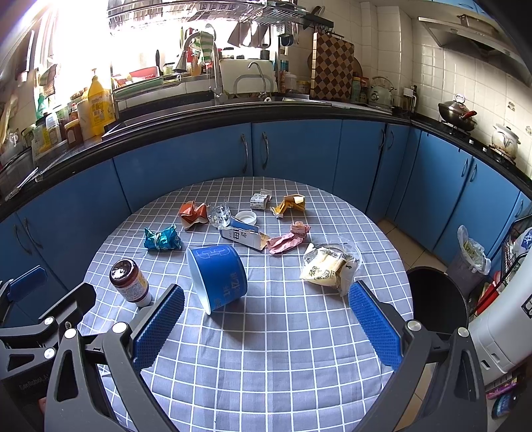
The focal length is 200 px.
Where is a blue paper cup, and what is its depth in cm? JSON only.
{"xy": [216, 269], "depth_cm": 21.1}
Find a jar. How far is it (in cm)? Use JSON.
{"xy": [126, 276], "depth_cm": 20.0}
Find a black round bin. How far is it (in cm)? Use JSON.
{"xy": [431, 303], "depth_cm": 37.9}
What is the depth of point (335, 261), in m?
0.25
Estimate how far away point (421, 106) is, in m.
1.11
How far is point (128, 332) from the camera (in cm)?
6.2
